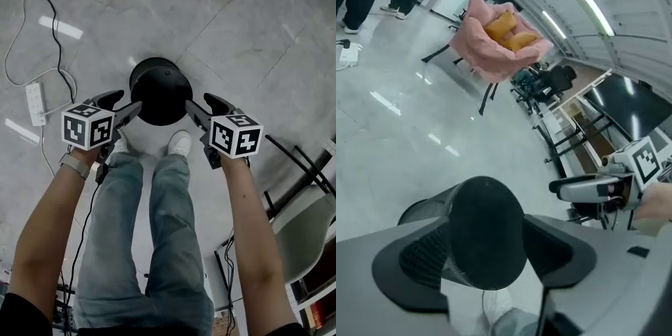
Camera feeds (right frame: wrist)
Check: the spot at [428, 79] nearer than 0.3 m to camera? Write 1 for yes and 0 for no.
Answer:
0
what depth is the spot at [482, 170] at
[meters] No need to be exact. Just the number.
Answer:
0.65
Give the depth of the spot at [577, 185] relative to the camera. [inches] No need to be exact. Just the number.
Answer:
7
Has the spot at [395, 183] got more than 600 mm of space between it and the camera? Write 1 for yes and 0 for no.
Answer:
0
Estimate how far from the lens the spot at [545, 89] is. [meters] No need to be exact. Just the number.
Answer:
2.08
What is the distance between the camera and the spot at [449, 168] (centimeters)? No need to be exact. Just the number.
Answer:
50
